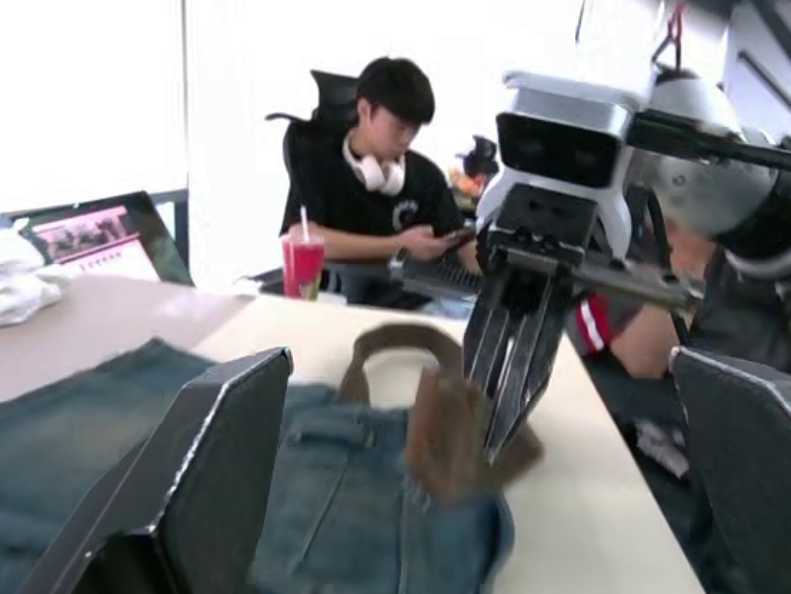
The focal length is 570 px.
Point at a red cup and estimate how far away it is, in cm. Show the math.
Pixel: (303, 254)
Edge pixels: (284, 268), (321, 268)
Apparent size = 321 - 284 = 37 px
Physical size ≈ 7.2 cm
Depth = focal length · physical size / apparent size = 570 · 7.2 / 37 = 110.9 cm
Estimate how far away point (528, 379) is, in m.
0.20
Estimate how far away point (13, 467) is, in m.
0.33
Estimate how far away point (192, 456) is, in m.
0.06
